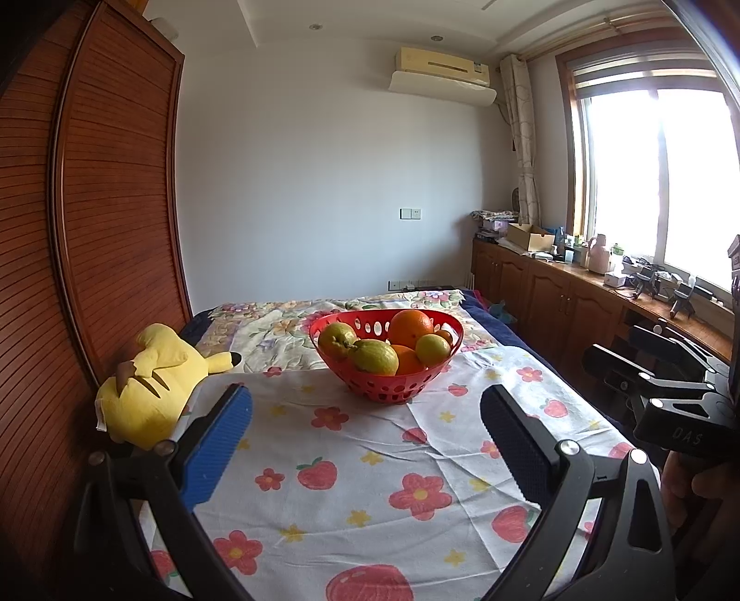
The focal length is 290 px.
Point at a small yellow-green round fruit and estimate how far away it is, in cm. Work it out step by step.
Location: (433, 348)
Edges: (418, 359), (445, 339)
Span in pixels = √((445 − 418)² + (359 − 339)²) = 34 px
Actual span ≈ 4.8 cm
Distance from the camera = focal length × actual span ÷ span in pixels = 290 × 4.8 ÷ 34 = 40.9 cm
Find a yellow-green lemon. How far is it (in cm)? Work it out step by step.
Location: (373, 356)
Edges: (349, 350), (398, 363)
Span in pixels = √((398 − 349)² + (363 − 350)²) = 51 px
Actual span ≈ 6.5 cm
Distance from the camera = focal length × actual span ÷ span in pixels = 290 × 6.5 ÷ 51 = 37.0 cm
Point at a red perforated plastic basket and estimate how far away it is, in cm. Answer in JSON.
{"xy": [386, 392], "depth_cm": 38.1}
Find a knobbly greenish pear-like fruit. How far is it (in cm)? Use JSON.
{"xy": [336, 340], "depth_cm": 40.1}
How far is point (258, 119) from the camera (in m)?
1.693
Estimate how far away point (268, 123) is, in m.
1.722
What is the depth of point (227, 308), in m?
1.379
